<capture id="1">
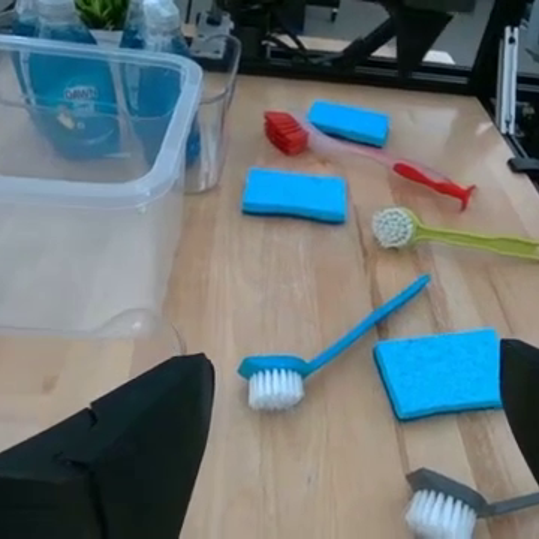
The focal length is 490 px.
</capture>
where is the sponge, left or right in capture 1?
right

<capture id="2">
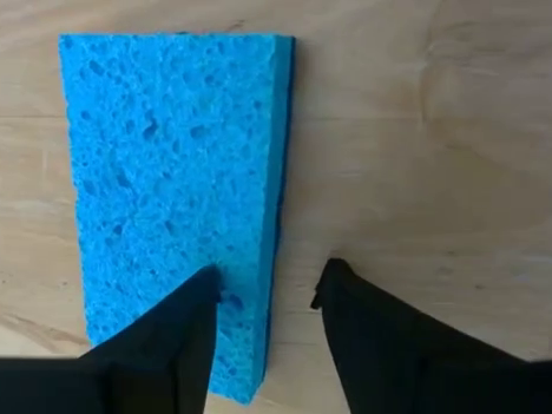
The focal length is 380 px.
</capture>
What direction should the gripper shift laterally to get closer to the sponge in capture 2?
left

